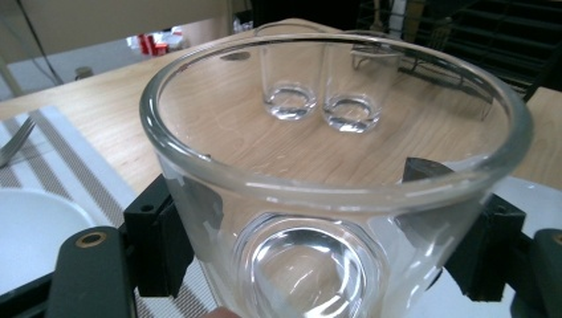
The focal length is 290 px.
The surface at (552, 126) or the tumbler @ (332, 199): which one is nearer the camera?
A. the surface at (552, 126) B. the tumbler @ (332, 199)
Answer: B.
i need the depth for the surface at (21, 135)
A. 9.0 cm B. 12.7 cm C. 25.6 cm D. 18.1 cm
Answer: C.
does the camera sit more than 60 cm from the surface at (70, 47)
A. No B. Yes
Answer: B.
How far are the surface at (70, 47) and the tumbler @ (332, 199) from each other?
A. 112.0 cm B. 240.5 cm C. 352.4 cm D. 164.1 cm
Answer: D.
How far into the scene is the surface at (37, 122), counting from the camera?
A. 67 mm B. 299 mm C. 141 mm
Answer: B.
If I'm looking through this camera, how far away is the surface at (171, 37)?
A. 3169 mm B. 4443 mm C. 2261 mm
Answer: C.
